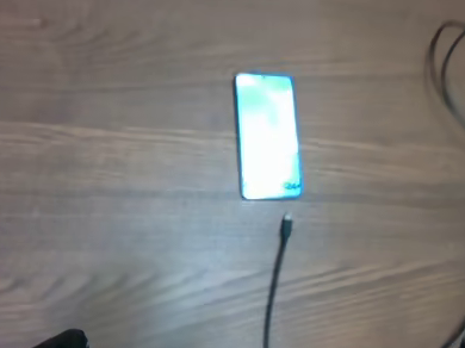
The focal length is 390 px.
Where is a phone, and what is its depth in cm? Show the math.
Location: (265, 100)
Endpoints: (265, 74), (272, 198)
Apparent size = sqrt((272 - 265)^2 + (198 - 74)^2) = 124 px
True size: about 15.5 cm
Depth = focal length * true size / apparent size = 390 * 15.5 / 124 = 48.8 cm
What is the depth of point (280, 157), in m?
0.473
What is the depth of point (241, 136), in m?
0.462
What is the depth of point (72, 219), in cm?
39.9
